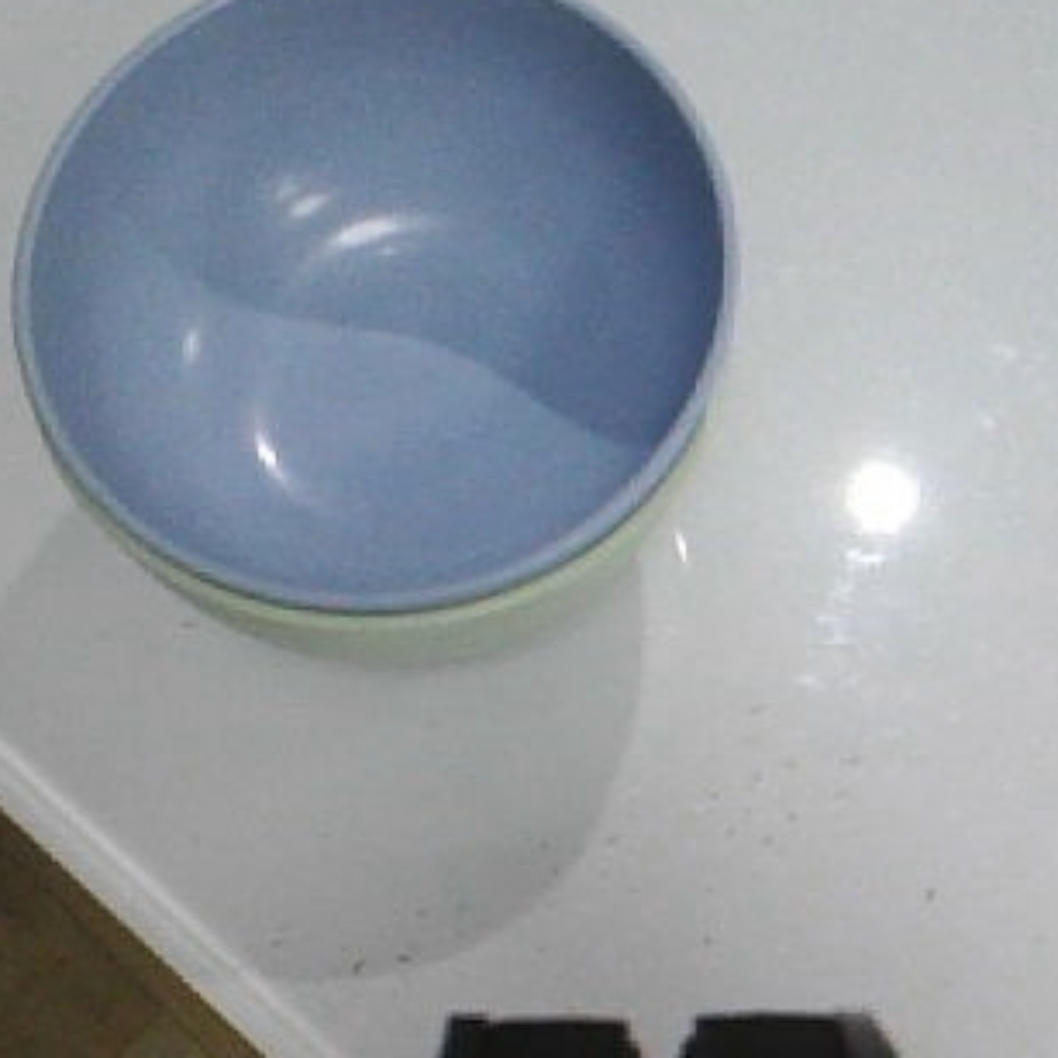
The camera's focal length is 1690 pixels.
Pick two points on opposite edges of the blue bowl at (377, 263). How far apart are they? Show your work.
Real size ≈ 13.3 cm
Opposite edges: (15, 286), (728, 286)
Apparent size = 728 − 15 = 713 px
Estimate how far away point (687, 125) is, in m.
0.325
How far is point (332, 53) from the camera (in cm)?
34.5
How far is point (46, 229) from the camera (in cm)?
32.3
